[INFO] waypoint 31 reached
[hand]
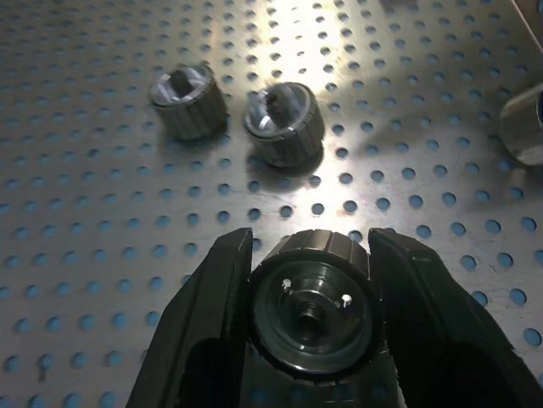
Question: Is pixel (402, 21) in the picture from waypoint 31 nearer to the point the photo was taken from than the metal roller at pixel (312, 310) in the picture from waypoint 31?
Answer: no

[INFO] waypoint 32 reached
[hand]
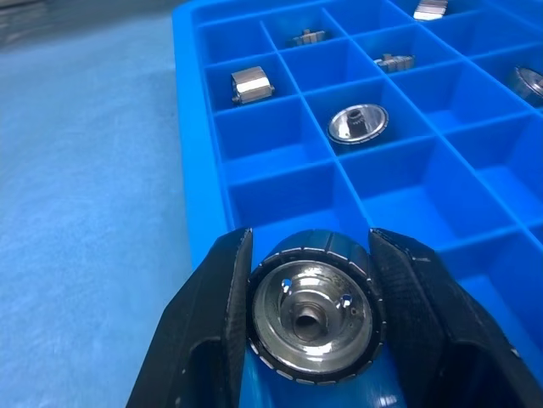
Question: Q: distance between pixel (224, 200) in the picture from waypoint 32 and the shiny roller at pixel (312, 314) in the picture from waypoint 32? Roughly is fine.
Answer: roughly 0.06 meters

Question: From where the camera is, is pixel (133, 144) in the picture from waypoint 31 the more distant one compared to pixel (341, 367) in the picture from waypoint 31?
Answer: yes

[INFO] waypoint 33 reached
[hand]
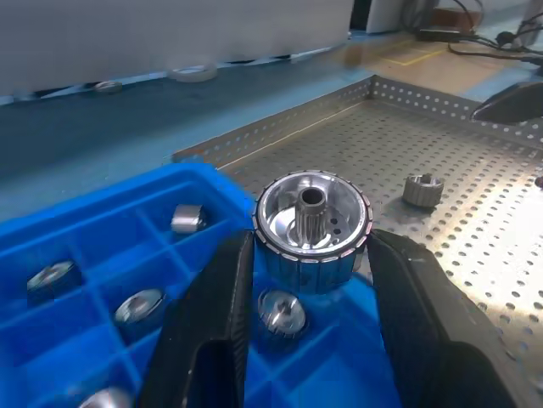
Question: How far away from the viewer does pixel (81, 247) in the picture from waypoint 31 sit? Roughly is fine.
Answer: Approximately 0.16 meters.

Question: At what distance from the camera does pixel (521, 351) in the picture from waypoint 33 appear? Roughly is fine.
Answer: That's 0.21 meters.

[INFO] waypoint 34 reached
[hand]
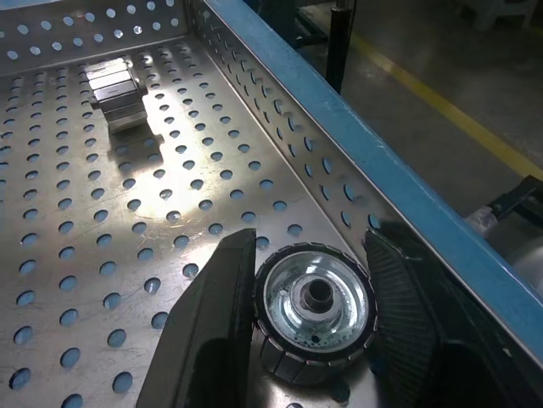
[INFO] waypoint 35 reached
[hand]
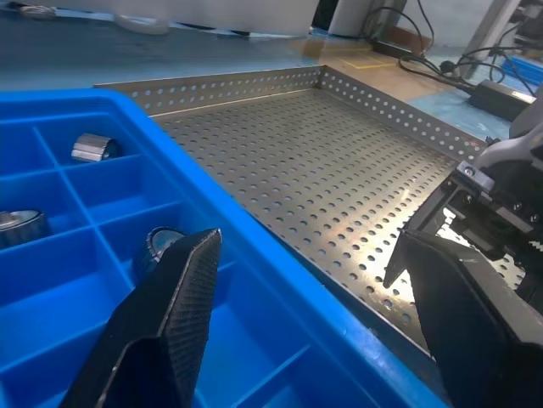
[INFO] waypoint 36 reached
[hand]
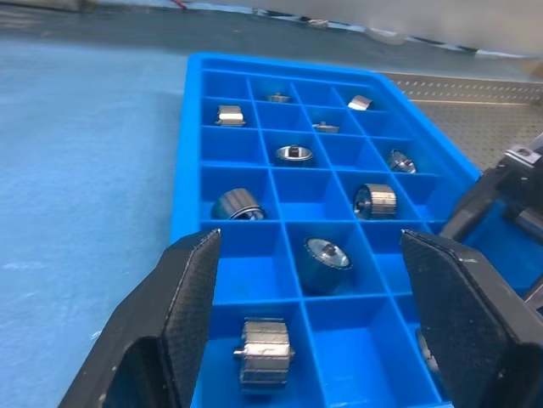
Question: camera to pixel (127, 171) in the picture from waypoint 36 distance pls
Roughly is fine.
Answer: 0.27 meters from the camera.

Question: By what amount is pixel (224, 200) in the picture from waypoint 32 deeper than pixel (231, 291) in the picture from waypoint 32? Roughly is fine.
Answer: By about 0.06 meters.

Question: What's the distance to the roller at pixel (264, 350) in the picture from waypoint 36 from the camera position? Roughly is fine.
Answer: Its depth is about 0.15 meters.

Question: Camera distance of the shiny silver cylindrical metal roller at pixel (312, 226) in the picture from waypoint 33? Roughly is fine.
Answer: The depth is 0.10 meters.

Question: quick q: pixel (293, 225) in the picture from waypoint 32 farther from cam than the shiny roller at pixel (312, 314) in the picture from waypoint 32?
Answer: yes

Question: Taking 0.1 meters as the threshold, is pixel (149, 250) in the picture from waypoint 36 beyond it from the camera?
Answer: yes

